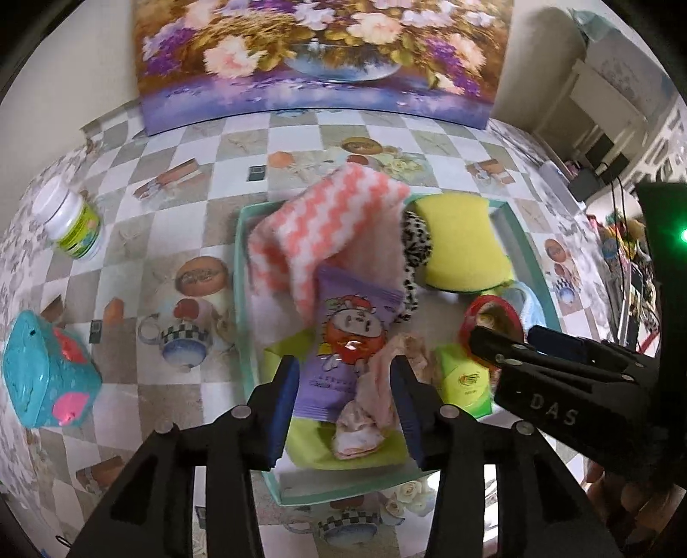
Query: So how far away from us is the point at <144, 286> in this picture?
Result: 20.1 centimetres.
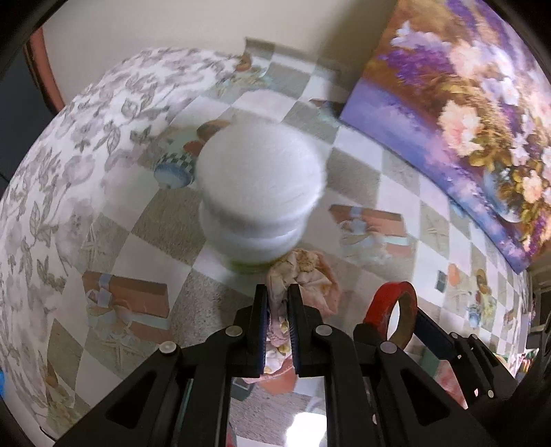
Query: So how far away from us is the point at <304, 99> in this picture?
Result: 25.1 centimetres.
